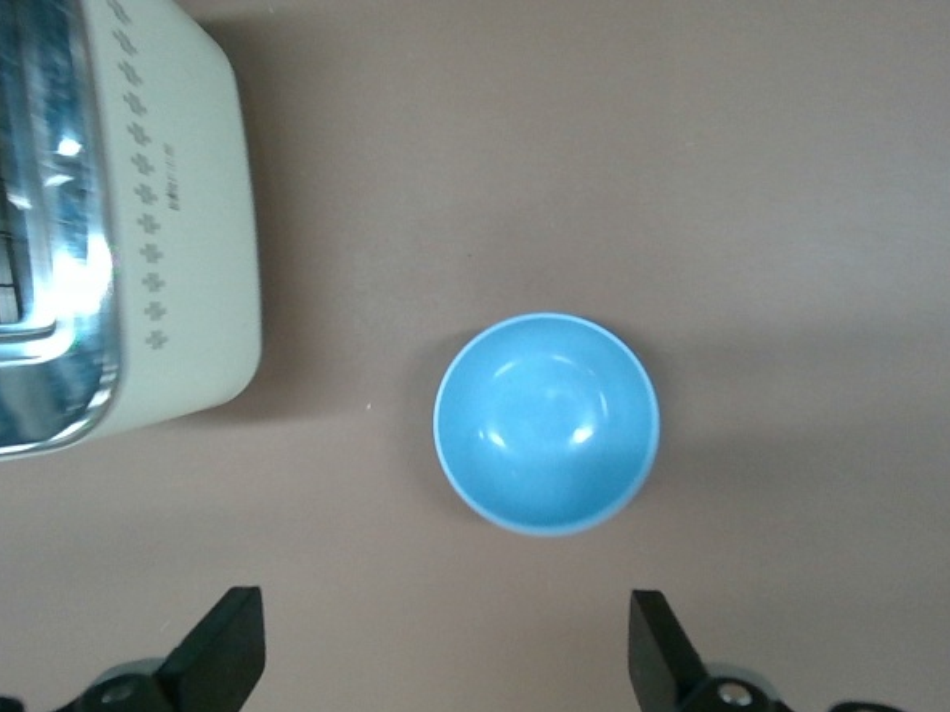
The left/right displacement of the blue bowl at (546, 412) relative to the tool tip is 0.05 metres to the right.
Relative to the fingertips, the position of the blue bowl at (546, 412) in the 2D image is higher.
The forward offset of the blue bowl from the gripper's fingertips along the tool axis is 0.26 metres.
